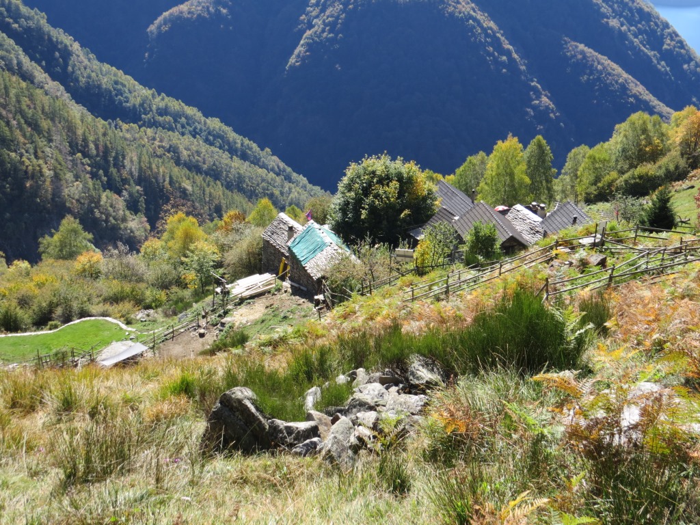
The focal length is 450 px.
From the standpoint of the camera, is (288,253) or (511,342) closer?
(511,342)

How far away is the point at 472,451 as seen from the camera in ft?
10.9

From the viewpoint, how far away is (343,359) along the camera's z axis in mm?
7480

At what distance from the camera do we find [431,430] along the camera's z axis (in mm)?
4059

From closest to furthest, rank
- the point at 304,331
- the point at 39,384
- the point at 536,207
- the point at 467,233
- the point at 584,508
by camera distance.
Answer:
the point at 584,508
the point at 39,384
the point at 304,331
the point at 467,233
the point at 536,207

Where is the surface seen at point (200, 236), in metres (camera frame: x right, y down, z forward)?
(-22.23, -3.82, 66.69)

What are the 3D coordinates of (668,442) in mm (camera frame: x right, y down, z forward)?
(2016, 1139, 2832)

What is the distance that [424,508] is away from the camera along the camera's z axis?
120 inches

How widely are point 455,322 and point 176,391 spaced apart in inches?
176

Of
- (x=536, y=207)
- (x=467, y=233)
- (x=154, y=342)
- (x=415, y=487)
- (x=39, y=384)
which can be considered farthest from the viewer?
(x=536, y=207)

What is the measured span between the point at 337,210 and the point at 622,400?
27.6 metres

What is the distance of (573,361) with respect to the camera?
529 cm

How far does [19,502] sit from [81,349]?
25.8 metres

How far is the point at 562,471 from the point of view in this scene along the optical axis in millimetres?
3100

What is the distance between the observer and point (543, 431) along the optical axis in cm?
326

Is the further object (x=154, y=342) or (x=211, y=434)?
(x=154, y=342)

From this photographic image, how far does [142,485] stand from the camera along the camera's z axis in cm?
337

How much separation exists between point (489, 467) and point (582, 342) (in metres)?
2.83

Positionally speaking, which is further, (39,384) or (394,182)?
(394,182)

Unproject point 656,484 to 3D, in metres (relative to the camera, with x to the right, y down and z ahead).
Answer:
(1.79, 1.29, 2.61)

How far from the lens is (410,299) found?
13.6 m

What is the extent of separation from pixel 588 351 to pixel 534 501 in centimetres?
336

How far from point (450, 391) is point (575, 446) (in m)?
1.54
